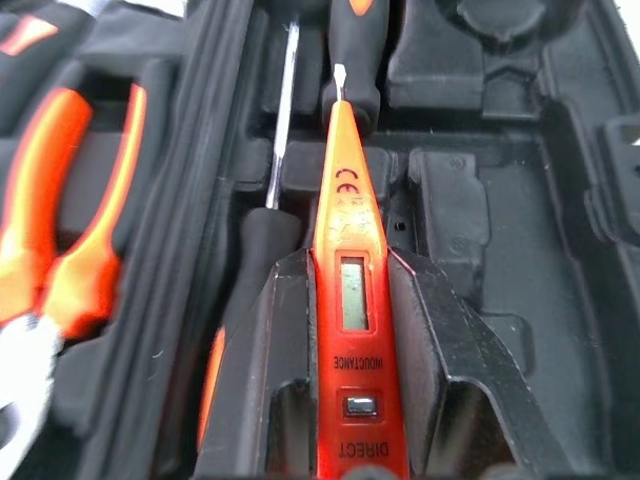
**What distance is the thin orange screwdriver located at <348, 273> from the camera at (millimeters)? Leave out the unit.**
86

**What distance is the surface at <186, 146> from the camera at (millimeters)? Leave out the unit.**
136

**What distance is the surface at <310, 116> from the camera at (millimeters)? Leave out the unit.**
153

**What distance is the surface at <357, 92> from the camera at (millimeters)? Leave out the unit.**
144

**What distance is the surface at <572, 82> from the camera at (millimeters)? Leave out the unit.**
144

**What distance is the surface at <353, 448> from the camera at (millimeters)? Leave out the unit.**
72

